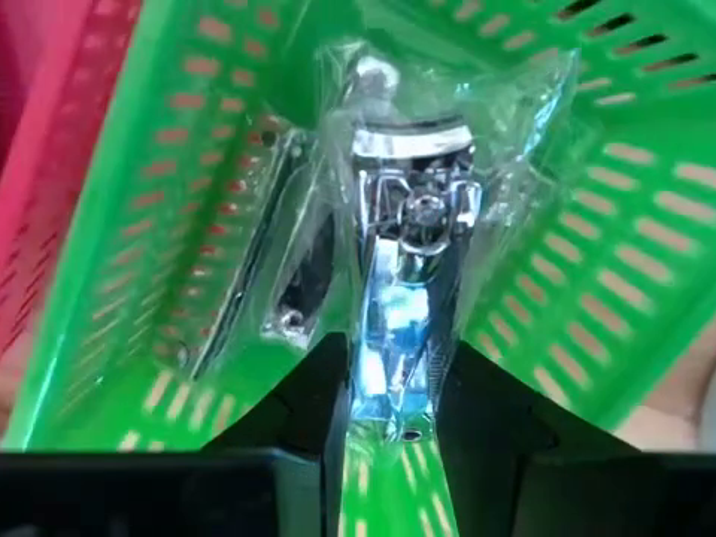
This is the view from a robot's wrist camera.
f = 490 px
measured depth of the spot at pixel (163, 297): 13.6 centimetres.
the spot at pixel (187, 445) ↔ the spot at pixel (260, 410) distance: 7.6 centimetres.
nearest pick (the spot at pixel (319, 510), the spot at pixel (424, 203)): The spot at pixel (319, 510).
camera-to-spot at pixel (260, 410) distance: 6.9 centimetres.
